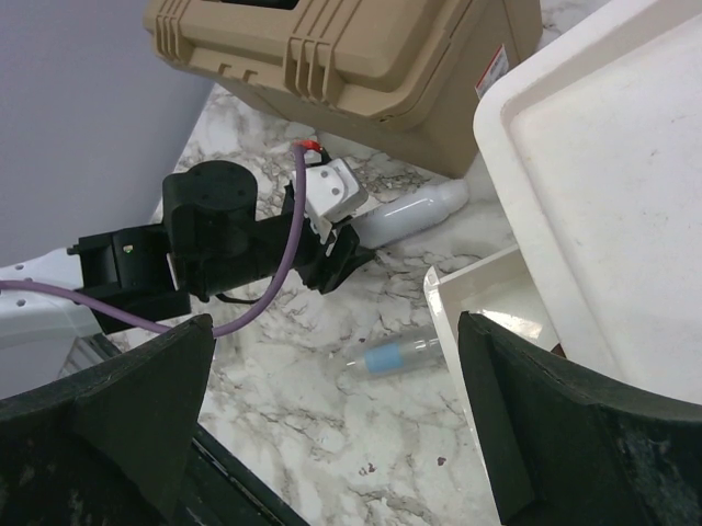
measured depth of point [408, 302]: 19 in
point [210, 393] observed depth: 24 in
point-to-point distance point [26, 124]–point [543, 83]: 30 in
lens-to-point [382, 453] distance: 18 in
